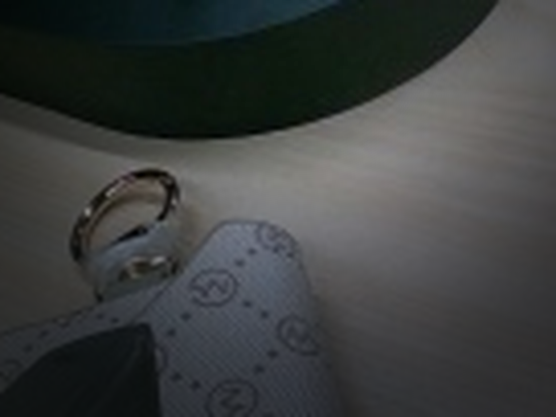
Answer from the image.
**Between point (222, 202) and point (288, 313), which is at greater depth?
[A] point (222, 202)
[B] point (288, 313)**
A

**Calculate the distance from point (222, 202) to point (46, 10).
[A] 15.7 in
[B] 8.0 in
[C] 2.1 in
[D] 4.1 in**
D

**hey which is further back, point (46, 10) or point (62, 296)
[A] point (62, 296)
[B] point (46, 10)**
B

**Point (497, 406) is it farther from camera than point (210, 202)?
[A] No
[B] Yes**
A

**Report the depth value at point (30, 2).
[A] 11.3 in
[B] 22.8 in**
A

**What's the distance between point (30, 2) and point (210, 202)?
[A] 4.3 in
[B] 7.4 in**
A

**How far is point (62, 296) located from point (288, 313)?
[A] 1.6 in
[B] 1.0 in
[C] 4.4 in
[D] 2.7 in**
D

